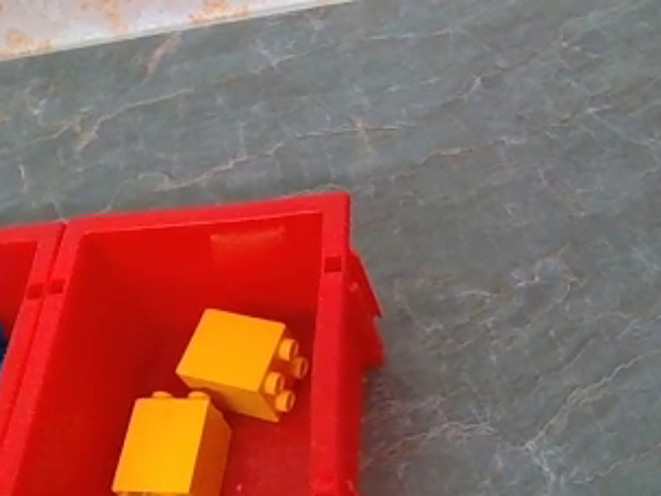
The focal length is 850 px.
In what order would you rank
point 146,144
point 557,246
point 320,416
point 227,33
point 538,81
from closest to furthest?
point 320,416, point 557,246, point 538,81, point 146,144, point 227,33

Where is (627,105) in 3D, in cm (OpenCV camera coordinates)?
(15.2, -7.3, 42.3)

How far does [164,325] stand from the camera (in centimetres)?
38.9

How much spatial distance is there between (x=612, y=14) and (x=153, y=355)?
30.6 centimetres

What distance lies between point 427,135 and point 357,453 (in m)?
0.179

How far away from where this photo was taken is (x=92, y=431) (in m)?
0.342

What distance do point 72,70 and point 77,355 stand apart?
0.269 metres

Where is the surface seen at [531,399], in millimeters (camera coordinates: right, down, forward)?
(83, 62, 348)

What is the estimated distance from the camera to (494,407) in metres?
0.350

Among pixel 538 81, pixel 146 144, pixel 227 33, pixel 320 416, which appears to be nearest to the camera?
pixel 320 416

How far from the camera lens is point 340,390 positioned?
0.287 metres

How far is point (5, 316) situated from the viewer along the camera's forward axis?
404 millimetres

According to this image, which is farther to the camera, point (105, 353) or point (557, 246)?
point (557, 246)

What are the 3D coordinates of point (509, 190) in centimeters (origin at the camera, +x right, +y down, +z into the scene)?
(8.8, -2.8, 41.2)

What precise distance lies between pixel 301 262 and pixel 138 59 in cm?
25.0

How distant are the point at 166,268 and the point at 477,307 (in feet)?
0.447

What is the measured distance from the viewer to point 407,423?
0.356 meters

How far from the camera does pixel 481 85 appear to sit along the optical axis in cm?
45.6

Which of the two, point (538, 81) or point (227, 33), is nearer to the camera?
point (538, 81)

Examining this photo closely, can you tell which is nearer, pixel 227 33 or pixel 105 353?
pixel 105 353

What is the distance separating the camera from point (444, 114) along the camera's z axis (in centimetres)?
45.0

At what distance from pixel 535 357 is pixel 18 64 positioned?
393mm

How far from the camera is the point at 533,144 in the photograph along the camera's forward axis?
424mm
